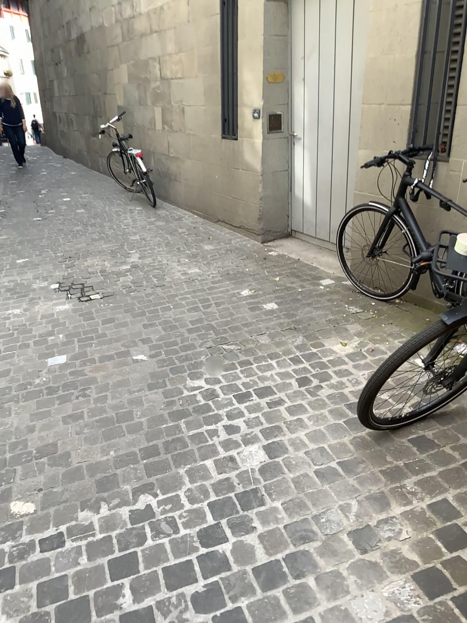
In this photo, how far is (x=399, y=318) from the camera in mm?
3309

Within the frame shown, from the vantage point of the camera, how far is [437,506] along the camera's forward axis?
1887 millimetres

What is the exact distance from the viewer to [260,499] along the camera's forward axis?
1995 millimetres

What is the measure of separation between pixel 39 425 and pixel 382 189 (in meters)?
2.72

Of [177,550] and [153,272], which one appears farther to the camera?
[153,272]

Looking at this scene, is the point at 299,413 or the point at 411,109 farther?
the point at 411,109

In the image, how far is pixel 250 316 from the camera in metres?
3.53

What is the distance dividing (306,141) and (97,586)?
4.05m

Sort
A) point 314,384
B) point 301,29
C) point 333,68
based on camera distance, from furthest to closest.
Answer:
point 301,29
point 333,68
point 314,384

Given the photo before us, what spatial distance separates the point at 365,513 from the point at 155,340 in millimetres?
1782

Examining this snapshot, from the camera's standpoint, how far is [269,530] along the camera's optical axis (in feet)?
6.07

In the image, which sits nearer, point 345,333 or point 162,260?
point 345,333

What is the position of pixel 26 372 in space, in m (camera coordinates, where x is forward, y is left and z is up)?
(3.03, 1.20, -0.40)

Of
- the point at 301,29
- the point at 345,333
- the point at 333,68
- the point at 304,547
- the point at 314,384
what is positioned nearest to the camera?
the point at 304,547

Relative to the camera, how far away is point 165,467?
7.21 feet

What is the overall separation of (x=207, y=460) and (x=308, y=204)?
3.27 meters

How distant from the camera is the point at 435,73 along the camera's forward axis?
124 inches

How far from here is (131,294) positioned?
4.04 m

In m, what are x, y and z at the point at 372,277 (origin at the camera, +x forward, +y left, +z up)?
(3.81, -1.03, 0.20)

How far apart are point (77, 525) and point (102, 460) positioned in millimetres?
368

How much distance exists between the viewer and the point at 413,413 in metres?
2.22

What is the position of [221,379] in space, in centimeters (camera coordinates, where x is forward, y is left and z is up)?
(281, 6, -41)

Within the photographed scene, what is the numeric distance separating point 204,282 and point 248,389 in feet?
5.42
